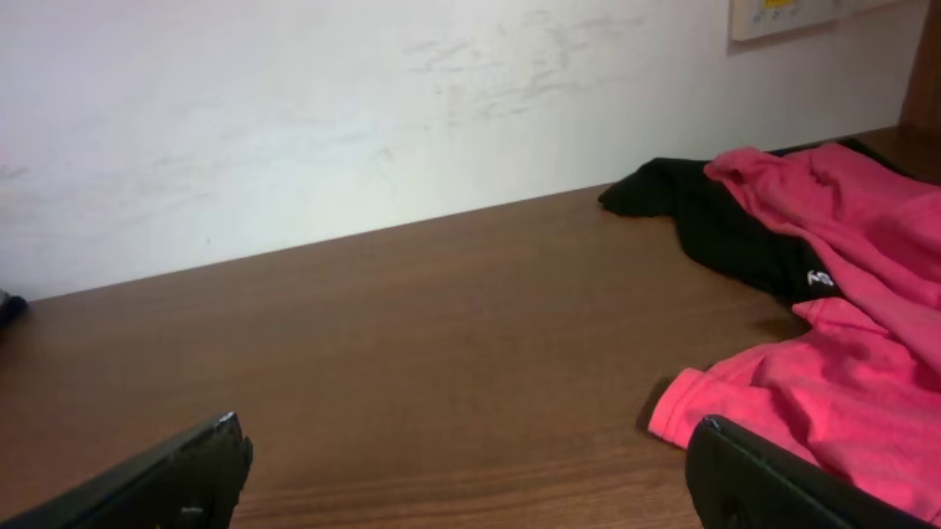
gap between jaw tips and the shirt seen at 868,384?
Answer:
11.1 inches
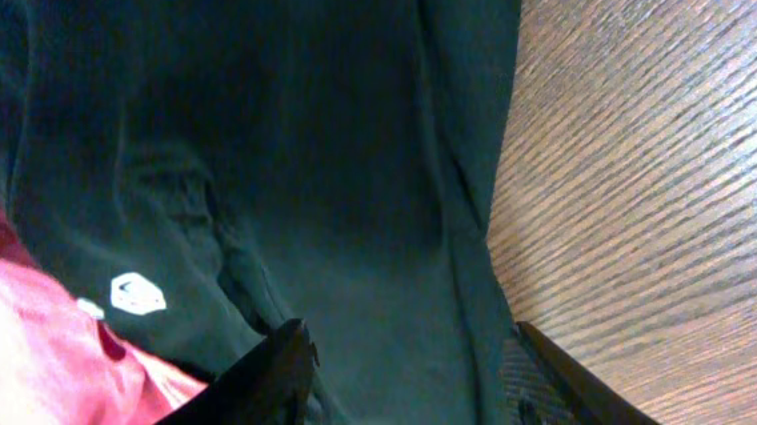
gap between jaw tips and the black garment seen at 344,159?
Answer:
2.3 inches
